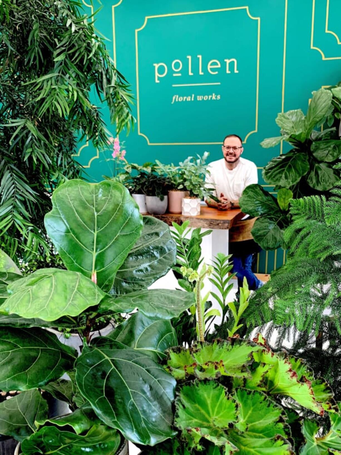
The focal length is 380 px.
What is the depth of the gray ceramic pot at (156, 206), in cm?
259.4
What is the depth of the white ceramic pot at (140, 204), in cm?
263.7
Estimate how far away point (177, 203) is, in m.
2.65
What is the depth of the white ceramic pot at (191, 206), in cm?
260.7
